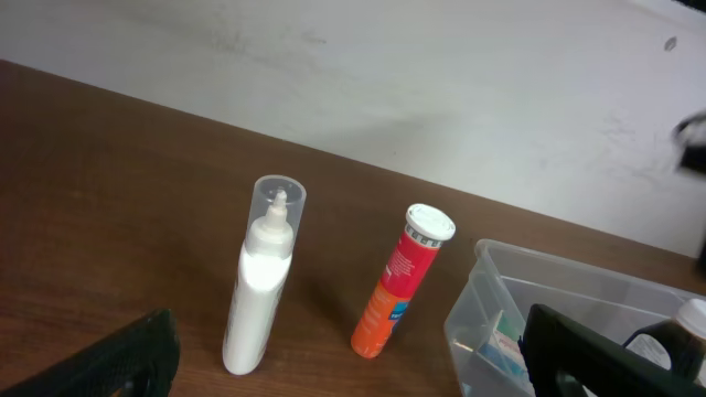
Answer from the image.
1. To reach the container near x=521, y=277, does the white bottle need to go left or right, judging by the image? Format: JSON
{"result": "right"}
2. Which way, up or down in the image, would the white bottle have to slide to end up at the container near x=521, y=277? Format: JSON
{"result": "down"}
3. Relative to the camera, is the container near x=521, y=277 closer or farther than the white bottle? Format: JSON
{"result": "farther"}
